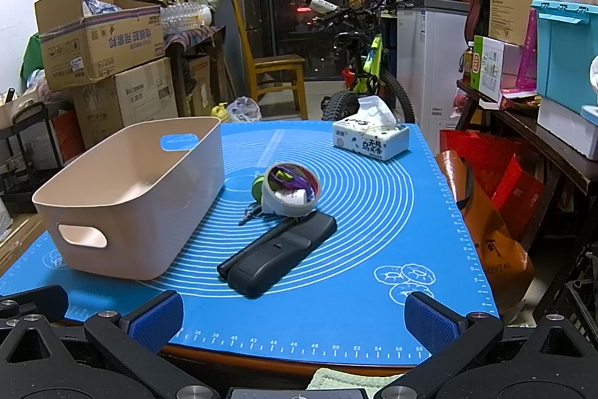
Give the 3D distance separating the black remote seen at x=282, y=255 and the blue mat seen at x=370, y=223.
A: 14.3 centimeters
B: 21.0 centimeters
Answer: A
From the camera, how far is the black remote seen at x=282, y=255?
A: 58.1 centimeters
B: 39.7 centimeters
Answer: B
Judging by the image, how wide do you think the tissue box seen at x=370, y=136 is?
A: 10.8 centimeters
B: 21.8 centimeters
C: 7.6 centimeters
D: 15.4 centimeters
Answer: A
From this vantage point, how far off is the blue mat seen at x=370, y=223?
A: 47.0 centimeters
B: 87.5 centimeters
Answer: A
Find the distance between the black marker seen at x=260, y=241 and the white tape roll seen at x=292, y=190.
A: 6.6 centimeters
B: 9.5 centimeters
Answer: B
